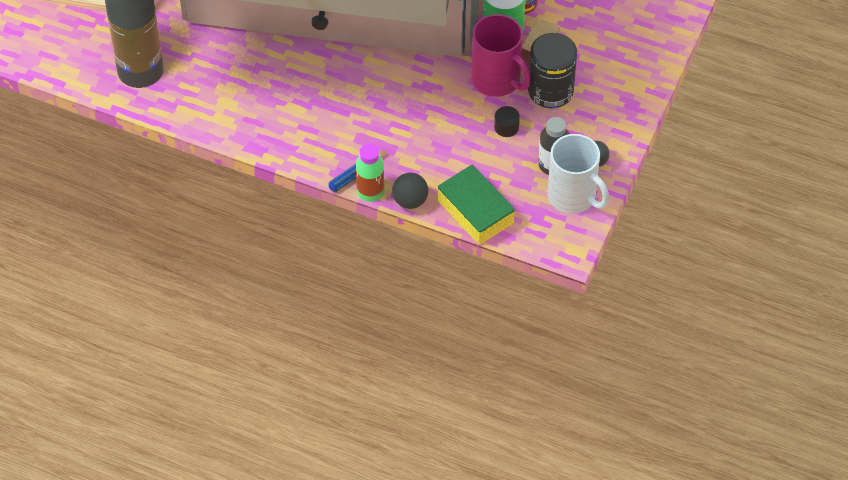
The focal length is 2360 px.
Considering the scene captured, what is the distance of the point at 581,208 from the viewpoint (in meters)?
3.689

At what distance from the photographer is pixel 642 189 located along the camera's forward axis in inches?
180.13

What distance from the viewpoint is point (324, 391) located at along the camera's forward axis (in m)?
4.324

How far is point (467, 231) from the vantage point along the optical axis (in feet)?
12.046

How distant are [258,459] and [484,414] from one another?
0.418 m

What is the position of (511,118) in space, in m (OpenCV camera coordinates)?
(0.139, -0.194, 3.762)

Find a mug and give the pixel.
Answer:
(575, 175)

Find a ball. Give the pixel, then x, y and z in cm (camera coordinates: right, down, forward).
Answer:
[410, 190], at (-2.1, -7.7, 365.8)

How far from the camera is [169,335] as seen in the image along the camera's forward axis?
4.390m

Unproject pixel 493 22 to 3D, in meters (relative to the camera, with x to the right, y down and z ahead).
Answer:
(0.111, -0.349, 3.785)

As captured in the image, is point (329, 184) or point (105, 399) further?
point (105, 399)

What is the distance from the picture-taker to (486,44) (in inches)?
150.67

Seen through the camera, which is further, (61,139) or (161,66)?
(61,139)

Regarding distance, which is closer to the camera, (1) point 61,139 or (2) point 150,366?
(2) point 150,366

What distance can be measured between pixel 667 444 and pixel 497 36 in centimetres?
89.0

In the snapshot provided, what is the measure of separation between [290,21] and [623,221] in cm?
96.5

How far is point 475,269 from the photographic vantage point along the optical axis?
447.2 cm

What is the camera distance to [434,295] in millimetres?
4440

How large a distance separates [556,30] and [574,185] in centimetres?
33.8
